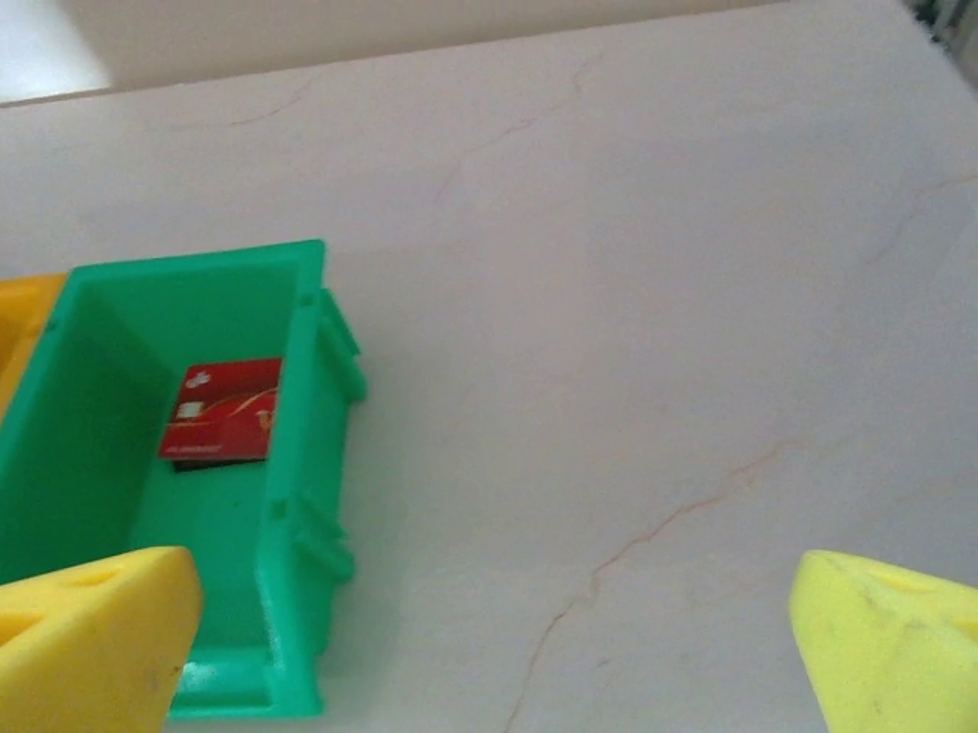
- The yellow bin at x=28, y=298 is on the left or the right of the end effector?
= left
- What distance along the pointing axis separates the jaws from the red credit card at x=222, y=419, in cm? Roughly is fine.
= 18
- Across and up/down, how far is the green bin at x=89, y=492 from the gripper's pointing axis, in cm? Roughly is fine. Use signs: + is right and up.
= (-17, -9)
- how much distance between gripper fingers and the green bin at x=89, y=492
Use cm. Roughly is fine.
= 23
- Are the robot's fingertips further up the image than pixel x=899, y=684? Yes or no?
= Yes.
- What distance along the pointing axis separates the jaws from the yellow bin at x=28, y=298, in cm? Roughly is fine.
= 19
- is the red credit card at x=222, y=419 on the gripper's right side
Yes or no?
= No.
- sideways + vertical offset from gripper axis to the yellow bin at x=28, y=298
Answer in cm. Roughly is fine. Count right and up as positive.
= (-21, -2)
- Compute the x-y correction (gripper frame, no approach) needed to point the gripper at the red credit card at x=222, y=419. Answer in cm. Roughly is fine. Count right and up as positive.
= (-13, -8)
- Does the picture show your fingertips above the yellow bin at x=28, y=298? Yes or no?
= No.
